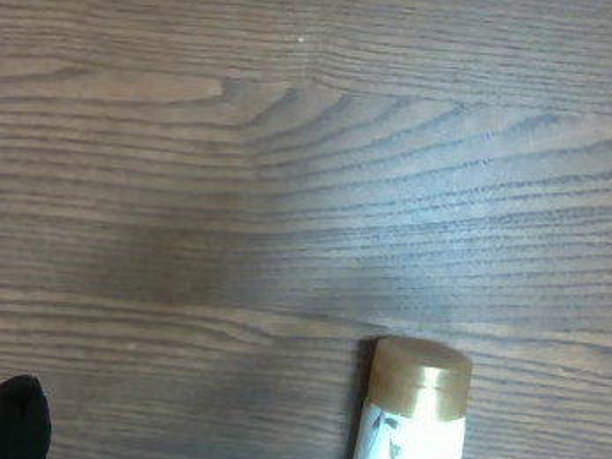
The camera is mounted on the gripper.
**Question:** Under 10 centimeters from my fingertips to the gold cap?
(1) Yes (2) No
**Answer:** (2) No

